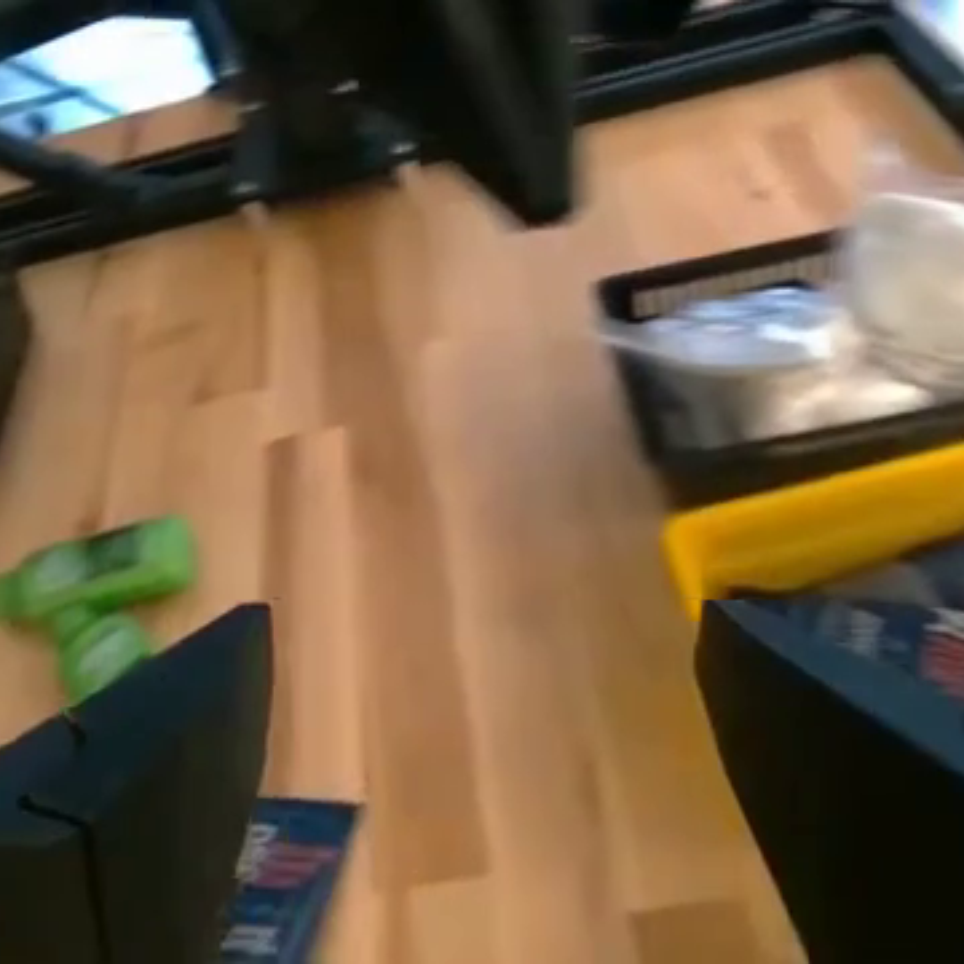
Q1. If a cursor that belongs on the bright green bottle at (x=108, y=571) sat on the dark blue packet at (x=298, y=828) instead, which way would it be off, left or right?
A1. right

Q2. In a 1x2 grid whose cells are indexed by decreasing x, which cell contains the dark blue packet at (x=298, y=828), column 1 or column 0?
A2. column 1

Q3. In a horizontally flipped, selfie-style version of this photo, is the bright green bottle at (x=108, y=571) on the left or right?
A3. right

